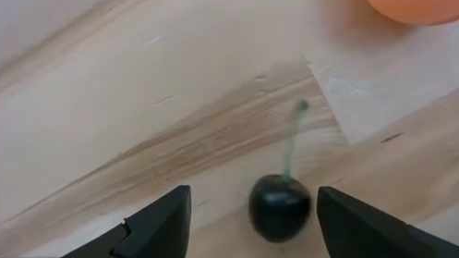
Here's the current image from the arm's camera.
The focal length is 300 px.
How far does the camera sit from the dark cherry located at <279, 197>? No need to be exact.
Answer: 14 cm
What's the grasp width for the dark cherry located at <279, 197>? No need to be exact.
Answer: 3 cm
